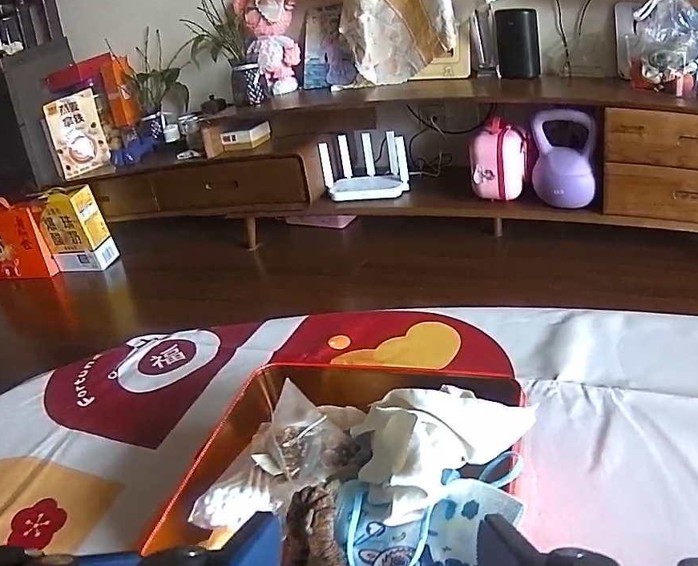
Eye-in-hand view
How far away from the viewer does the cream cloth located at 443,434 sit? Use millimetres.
about 282 millimeters

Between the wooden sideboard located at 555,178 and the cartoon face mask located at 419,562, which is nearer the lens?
the cartoon face mask

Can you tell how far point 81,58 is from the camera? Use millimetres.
about 2164 millimeters

